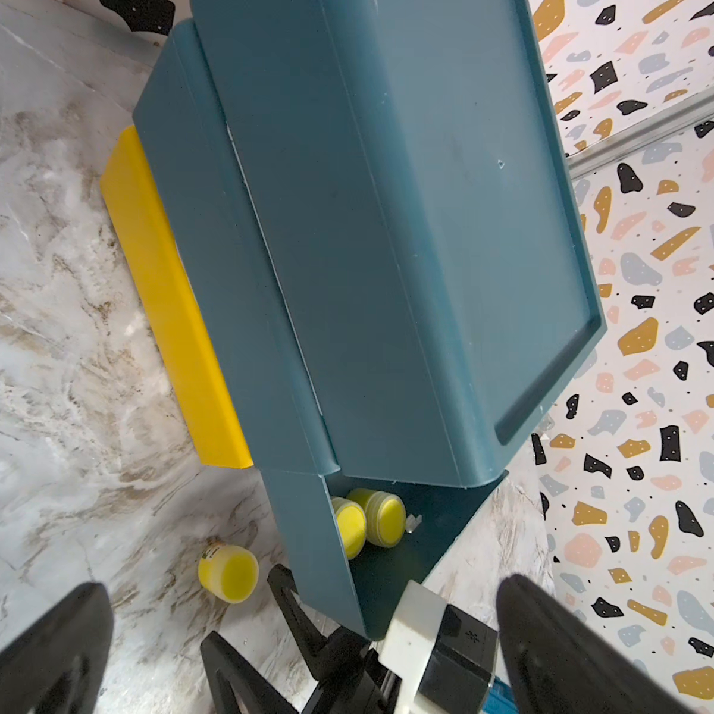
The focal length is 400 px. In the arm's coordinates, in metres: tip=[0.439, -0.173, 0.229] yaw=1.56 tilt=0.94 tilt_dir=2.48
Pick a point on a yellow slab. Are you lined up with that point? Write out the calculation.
Yellow slab: pixel (132, 199)
Going straight down, the gripper lands at: (91, 519)
Error right in the image ≈ -0.012 m, ignoring height (the point only appears right of the landing spot because of the viewpoint)
Error up in the image ≈ 0.172 m
Image right, in the arm's axes = (cos(yaw), sin(yaw)) = (cos(1.56), sin(1.56)) = (0.011, 1.000)
Image up, in the arm's axes = (-sin(yaw), cos(yaw)) = (-1.000, 0.011)
Move = error right · image right + error up · image up = -0.012 · (0.011, 1.000) + 0.172 · (-1.000, 0.011) = (-0.172, -0.010) m
Target = tip + move = (0.439, -0.173) + (-0.172, -0.010) = (0.267, -0.183) m
Length of the move = √((-0.172)² + (-0.010)²) = 0.172 m
Lined up (within 0.02 m)? 0.172 ≥ 0.02, so no
